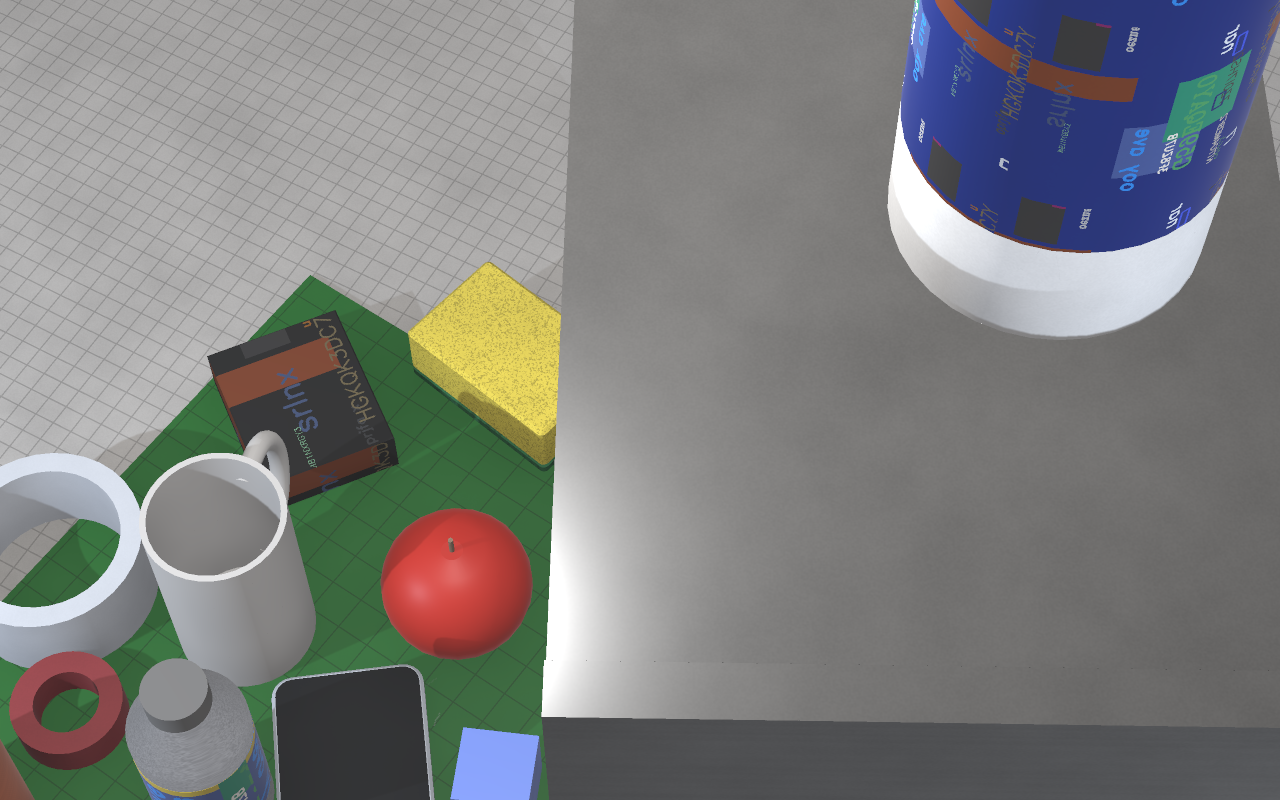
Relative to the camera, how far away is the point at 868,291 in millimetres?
637

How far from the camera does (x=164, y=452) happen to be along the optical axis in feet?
4.029

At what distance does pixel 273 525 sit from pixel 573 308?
21.13 inches

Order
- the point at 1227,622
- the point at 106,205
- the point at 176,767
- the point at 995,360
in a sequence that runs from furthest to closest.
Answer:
the point at 106,205, the point at 176,767, the point at 995,360, the point at 1227,622

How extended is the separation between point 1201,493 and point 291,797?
0.622 m

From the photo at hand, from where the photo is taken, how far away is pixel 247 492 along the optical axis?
1.122 m

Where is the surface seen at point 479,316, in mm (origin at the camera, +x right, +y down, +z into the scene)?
(-84, -44, 1226)

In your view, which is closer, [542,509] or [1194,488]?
[1194,488]

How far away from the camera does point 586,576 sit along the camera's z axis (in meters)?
0.591

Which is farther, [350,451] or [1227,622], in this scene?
[350,451]

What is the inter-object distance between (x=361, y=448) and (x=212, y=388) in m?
0.105

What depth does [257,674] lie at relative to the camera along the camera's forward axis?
1.148m

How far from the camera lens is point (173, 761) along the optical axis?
1036mm

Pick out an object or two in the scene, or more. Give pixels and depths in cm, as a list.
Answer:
- sponge [495, 359]: 121.2 cm

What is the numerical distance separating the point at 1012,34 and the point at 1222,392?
0.441ft

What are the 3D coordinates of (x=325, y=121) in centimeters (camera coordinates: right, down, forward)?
(-18.1, -16.1, 134.9)

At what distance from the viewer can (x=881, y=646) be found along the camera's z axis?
58.0 centimetres

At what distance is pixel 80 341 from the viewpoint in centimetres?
126.9
